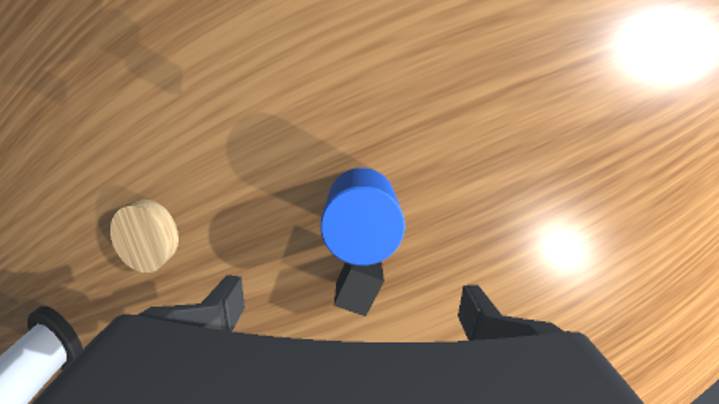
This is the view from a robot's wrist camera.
> How far from the camera would you say the block at (357, 287) is? Report lengths in inches.
9.8
> Tell me the distance from the viewpoint to the cylinder at (362, 218). Report lengths in inches.
8.3
> Let me know the depth of the spot at pixel (31, 130). Report lengths in inches.
9.9
> From the camera, how far is the spot at pixel (443, 112)? Report lengths in inches.
10.0
> Please report the distance between the lens and the spot at pixel (242, 216). Report lengths in inches.
10.8
